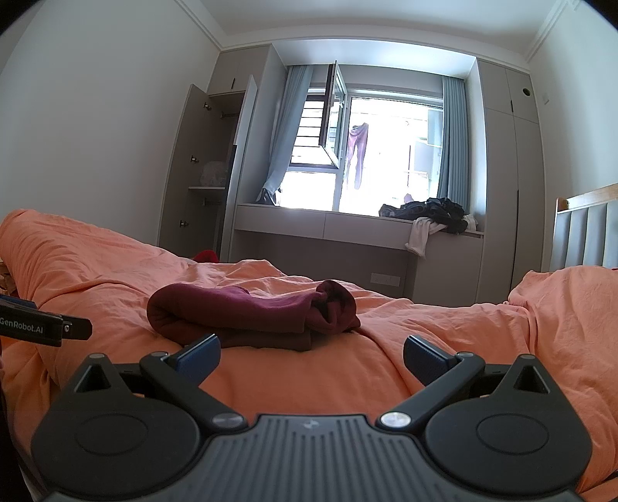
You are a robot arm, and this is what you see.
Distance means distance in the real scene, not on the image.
### how far between point 121,99 and point 440,82
Roughly is fine.
9 ft

### Guess how far point 286,224 is from the lens. Roughly is fine.
7 ft

### Please identify which of point 357,142 and point 121,99 is nearest the camera.
Point 121,99

### Point 438,175 further away than point 77,187? Answer yes or no.
Yes

### How distant is point 438,175 from point 357,142? Roughly is fine.
3 ft

### I want to know how far point 283,61 is from point 77,187. Roughly is fine.
7 ft

### camera to point 283,61 distance pls
Roughly is fine.
8 ft

### Estimate the distance from the camera to point 440,82. Roughly is fine.
7 ft

